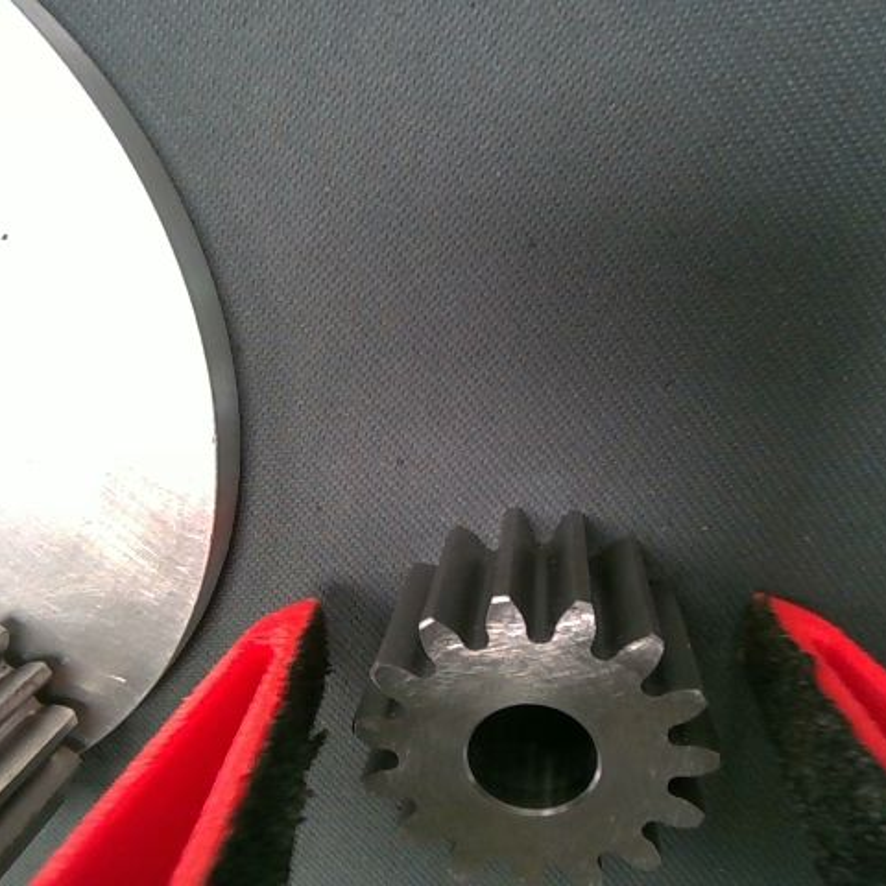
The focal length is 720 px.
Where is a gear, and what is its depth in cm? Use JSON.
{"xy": [536, 674], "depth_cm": 7.5}
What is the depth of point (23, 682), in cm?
9.6
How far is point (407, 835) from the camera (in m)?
0.08
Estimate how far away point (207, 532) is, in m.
0.09
